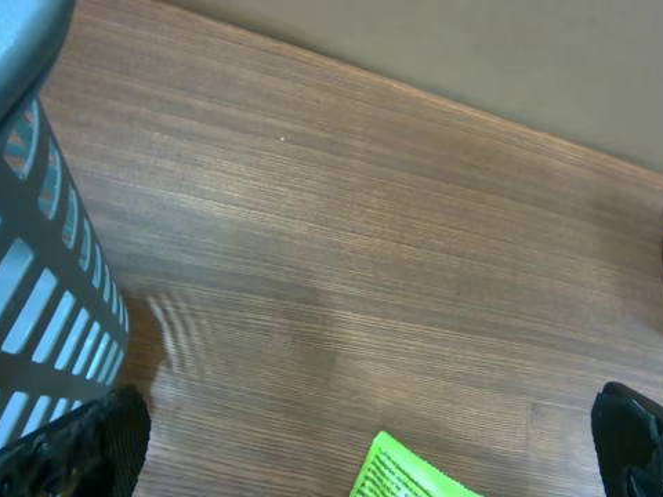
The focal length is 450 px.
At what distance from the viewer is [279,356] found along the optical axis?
1.096 feet

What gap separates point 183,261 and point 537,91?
1.181 ft

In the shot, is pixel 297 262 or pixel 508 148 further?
pixel 508 148

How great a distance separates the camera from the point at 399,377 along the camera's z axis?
0.340m

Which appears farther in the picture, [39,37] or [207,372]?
[207,372]

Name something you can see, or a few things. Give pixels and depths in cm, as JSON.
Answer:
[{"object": "slatted basket", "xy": [13, 278], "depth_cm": 13.6}]

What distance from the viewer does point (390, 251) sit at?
0.379 metres

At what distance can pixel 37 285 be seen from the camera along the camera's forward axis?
0.156 metres

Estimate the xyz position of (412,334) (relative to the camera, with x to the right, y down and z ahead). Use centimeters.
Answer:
(6.5, 6.9, 35.5)

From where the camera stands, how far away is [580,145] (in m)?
0.459

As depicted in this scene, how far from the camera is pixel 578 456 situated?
335 mm

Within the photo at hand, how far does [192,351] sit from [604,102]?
16.89 inches

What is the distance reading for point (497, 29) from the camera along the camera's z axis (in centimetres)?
37.5

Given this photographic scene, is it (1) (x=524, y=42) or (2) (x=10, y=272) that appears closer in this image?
(2) (x=10, y=272)

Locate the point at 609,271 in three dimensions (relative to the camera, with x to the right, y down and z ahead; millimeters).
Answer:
(267, 22, 405)

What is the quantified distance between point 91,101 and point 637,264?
519 mm

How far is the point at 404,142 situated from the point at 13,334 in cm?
34.9

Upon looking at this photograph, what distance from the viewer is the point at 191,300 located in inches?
13.41
